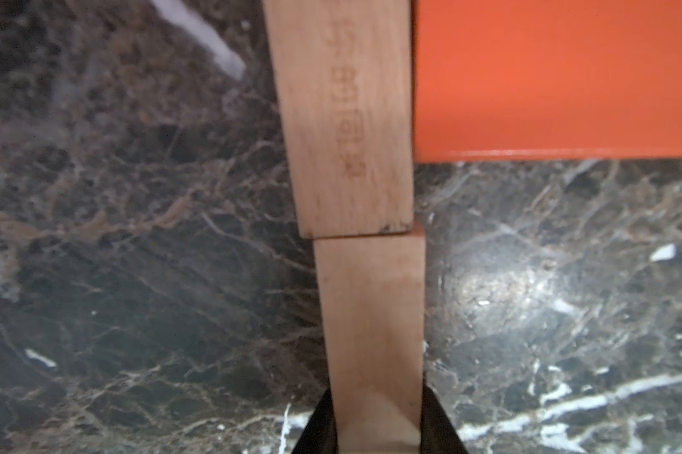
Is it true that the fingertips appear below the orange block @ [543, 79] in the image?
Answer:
yes
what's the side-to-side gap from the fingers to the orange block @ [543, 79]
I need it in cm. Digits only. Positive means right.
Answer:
3.0
